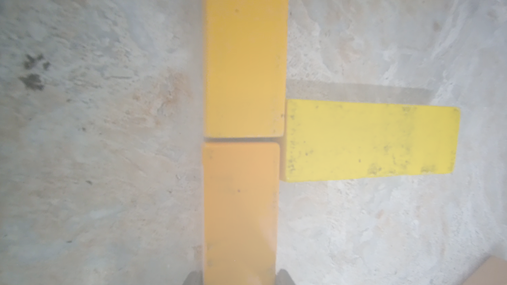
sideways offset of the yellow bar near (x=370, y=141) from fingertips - 5.4 centimetres right
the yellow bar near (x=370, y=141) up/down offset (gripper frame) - 4.8 centimetres up
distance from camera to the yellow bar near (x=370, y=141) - 9.4 centimetres
